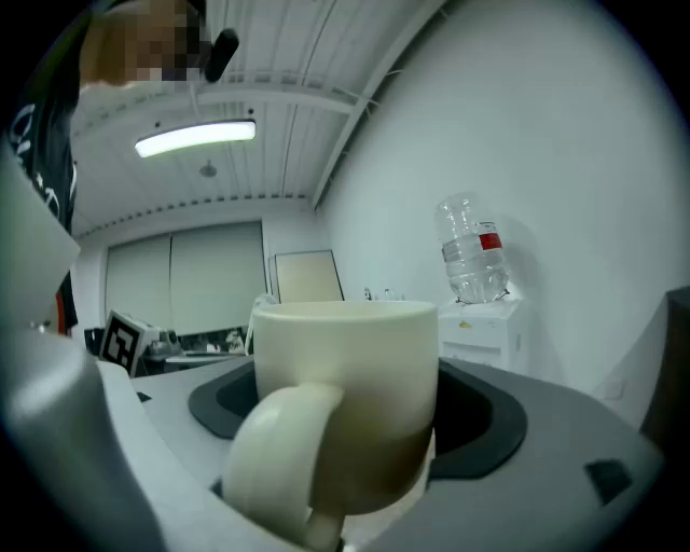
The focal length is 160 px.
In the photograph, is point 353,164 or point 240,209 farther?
point 240,209

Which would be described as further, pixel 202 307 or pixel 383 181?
pixel 202 307

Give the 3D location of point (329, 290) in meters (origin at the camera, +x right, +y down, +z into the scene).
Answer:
(-0.251, 0.241, 2.402)

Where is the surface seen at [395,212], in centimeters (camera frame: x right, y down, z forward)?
(40.0, -50.4, 125.8)

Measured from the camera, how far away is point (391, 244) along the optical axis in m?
1.335

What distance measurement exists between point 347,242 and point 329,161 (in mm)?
1148

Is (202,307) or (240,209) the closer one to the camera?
(202,307)

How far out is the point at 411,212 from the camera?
3.628ft

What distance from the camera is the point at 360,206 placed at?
1716 mm

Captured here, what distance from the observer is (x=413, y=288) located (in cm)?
115.6

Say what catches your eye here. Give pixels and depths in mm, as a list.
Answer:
- cup [349, 387]: 50 mm

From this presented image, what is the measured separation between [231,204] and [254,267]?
4.082 ft

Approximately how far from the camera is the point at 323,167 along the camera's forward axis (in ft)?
7.534

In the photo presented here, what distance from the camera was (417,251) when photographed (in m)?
1.096

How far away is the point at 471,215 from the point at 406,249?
0.674 meters

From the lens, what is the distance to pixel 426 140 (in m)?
0.866

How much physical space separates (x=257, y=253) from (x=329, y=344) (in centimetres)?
279.5

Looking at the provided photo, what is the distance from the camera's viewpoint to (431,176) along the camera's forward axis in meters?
0.903
